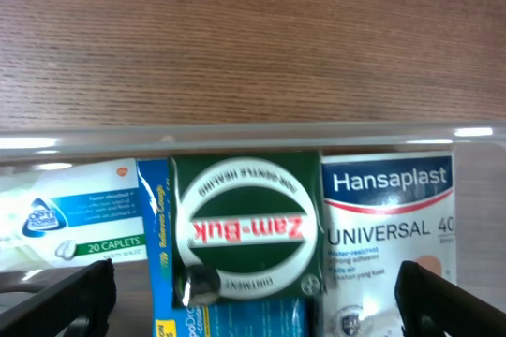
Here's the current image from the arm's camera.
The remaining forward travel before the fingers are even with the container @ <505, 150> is twelve centimetres.
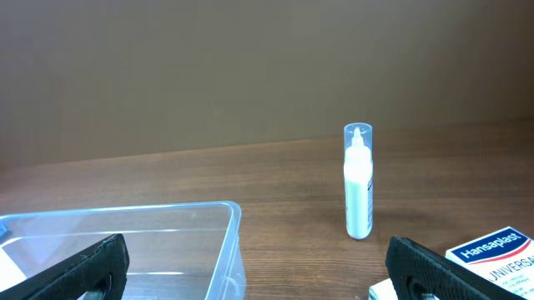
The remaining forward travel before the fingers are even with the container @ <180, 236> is sixteen centimetres.
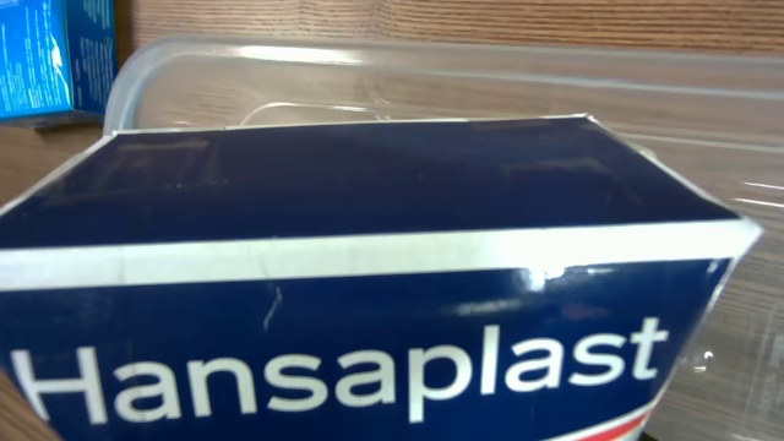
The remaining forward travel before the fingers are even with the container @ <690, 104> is seven centimetres.
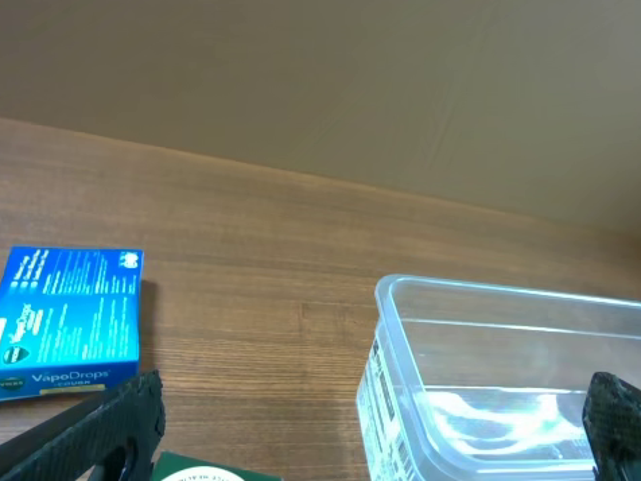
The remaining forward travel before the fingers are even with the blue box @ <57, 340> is thirteen centimetres.
